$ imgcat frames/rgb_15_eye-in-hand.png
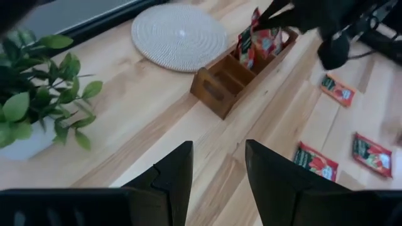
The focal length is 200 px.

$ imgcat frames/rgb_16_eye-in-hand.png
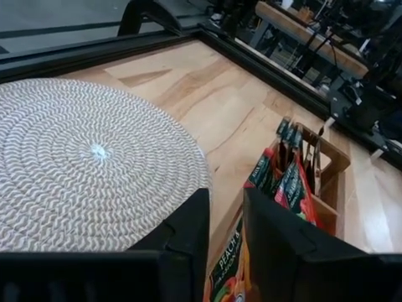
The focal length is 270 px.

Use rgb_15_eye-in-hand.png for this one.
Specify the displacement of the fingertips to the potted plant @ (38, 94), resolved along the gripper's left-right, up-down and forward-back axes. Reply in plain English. About 17.6 cm to the left, 0.5 cm up and 10.0 cm forward.
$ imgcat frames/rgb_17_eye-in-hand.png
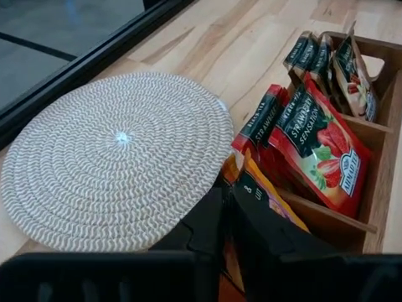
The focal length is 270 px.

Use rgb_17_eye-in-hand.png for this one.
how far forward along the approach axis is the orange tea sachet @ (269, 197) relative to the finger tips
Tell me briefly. Roughly 2.0 cm ahead of the tips.
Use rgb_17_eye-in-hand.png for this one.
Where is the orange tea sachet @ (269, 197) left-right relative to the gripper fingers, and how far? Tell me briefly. Just about 2.2 cm to the right.
